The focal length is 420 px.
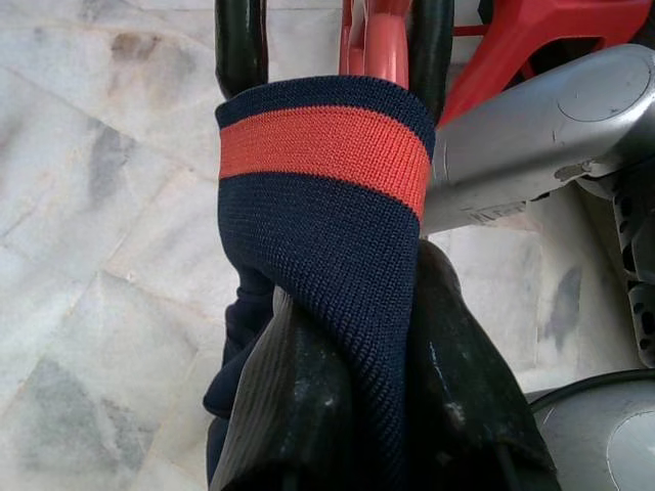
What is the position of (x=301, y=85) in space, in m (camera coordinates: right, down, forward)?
(-0.005, -0.029, 0.076)

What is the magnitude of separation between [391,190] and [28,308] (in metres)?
0.867

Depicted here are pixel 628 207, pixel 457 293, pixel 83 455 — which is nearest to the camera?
pixel 457 293

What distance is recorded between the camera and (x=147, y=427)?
0.701m

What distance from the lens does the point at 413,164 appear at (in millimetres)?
73

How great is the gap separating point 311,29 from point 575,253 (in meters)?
0.870

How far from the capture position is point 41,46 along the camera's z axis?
90.6cm

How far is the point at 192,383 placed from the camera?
0.734 m

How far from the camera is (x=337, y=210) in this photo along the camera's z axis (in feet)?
0.214

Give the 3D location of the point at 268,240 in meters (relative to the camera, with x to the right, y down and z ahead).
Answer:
(-0.010, -0.001, 0.069)

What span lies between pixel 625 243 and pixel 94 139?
92.7 centimetres

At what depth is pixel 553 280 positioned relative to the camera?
0.970 m

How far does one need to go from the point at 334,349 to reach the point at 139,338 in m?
0.783

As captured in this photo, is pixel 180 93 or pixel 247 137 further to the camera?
pixel 180 93

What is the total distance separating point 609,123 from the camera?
0.253 m

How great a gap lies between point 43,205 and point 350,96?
0.915m

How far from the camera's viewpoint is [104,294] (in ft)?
2.490

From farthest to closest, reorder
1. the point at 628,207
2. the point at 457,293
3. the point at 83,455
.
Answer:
the point at 83,455 → the point at 628,207 → the point at 457,293

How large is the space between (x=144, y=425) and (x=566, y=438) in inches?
27.27

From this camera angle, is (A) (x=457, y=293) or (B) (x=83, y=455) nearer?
(A) (x=457, y=293)

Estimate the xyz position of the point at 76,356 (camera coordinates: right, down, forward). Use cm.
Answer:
(-44.4, 19.6, 71.7)

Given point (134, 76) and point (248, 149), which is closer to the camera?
point (248, 149)

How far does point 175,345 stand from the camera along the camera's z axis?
74.9 cm
